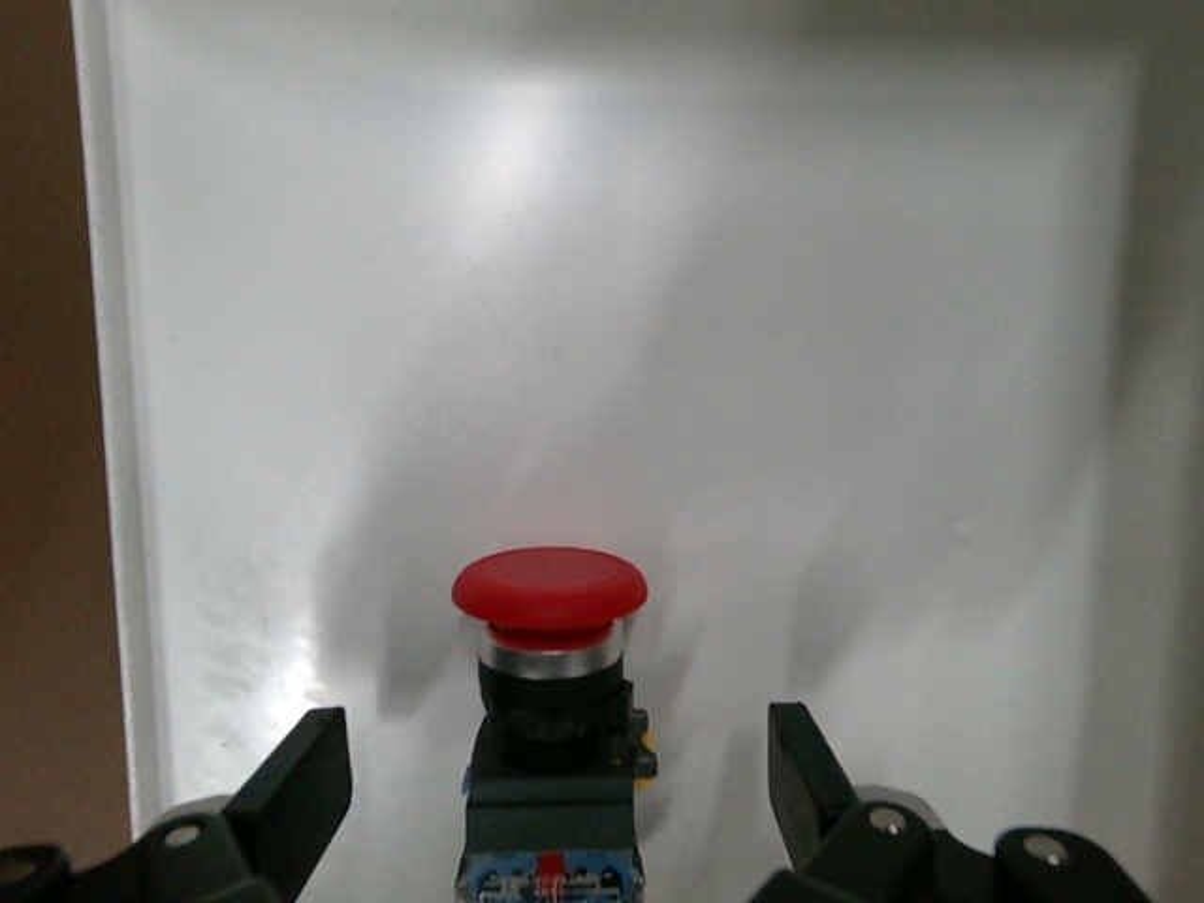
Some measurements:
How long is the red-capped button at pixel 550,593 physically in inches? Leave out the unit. 1.5
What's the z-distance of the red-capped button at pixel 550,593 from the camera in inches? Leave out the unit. 5.4
